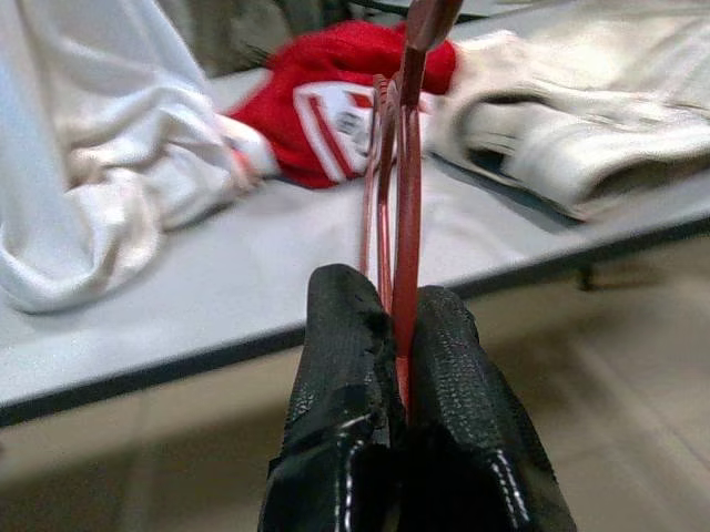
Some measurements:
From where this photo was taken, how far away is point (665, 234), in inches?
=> Relative to the camera, point (665, 234) sits at a depth of 9.1 inches.
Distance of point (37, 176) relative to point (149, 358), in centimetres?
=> From point (149, 358) to point (37, 176) it is 14.0 centimetres.
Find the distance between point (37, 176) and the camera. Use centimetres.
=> In this image, the depth of point (37, 176) is roughly 26.5 centimetres.
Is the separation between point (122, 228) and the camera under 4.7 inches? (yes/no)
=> no
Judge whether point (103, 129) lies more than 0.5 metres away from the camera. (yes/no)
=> no
